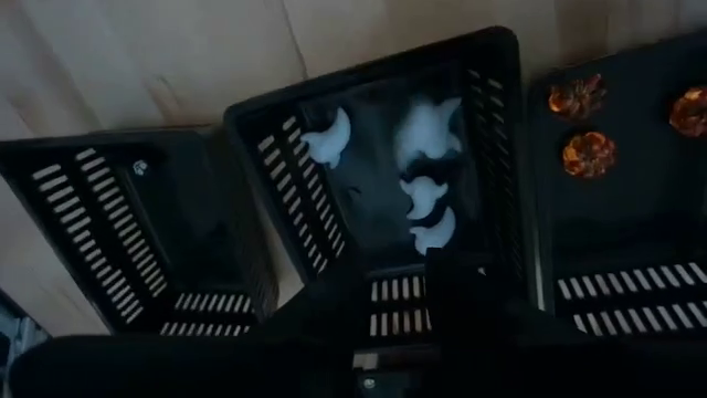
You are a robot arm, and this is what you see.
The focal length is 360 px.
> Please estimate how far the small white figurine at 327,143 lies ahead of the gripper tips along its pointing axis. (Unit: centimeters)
8.2cm
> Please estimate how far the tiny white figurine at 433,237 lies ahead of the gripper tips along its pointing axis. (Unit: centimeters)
8.3cm
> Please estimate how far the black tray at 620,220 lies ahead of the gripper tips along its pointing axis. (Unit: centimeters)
8.2cm
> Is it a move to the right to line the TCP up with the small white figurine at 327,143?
No
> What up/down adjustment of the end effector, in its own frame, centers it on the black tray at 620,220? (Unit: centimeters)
Down: 2.3cm
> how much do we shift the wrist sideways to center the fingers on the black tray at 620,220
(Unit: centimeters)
Right: 13.2cm
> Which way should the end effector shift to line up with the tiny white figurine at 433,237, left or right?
Right
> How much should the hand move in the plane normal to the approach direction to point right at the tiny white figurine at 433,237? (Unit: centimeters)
Right: 3.1cm, down: 3.3cm
